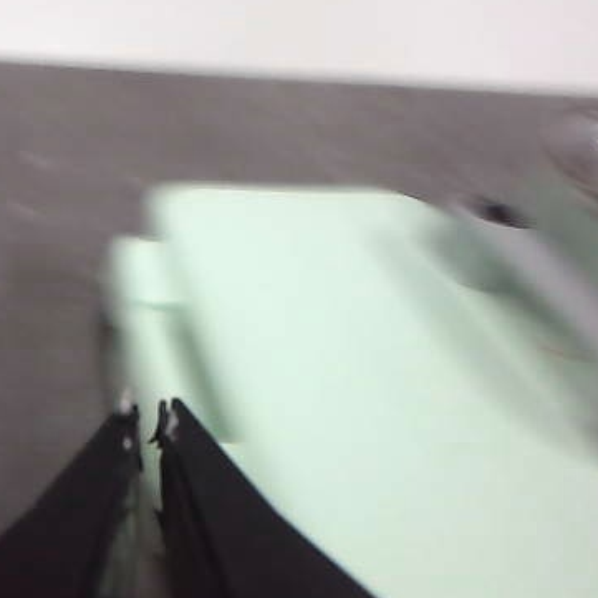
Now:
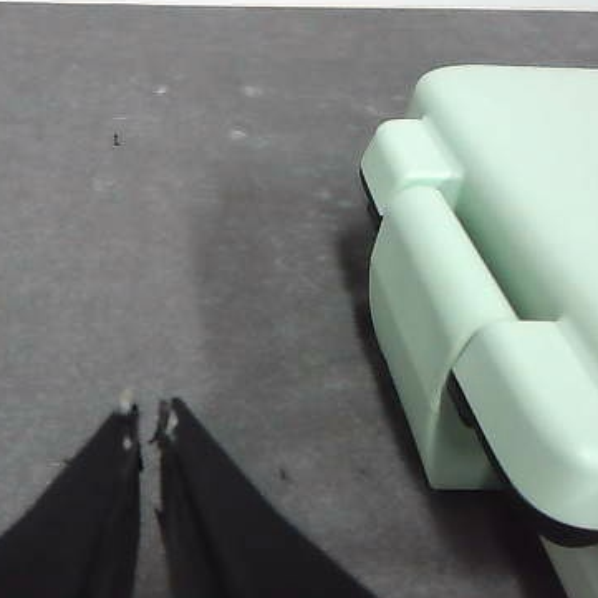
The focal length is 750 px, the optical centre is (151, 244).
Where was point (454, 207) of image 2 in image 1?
[175, 323]
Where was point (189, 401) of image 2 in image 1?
out of view
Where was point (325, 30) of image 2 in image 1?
[110, 94]
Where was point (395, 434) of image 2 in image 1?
hidden
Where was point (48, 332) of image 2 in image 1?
out of view
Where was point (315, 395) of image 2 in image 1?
hidden
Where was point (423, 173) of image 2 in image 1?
[152, 297]
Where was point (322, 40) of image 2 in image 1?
[107, 106]
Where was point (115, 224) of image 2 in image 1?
out of view
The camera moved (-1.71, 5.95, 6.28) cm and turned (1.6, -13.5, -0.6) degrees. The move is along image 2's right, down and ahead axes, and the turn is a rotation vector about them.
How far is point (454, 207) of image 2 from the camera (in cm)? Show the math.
Same point in image 1: (175, 323)
Lens distortion: small
With the camera's turn undone = (175, 323) rotated by (-1.6, 13.5, 0.6) degrees = (356, 349)
Disparity in y = 349 - 207 = 142 px
Pixels from centre = 349 - 244 = 105 px
Depth = (focal length · move down - pixels from centre · move ahead) / disparity = (750 · 5.95 - 105 · 6.28) / 142 = (4462.5 - 659.4) / 142 = 3803.1 / 142 = 26.8 cm
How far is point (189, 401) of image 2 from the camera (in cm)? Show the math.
Same point in image 1: out of view, so can't triangulate
Depth ≈ 28.1 cm
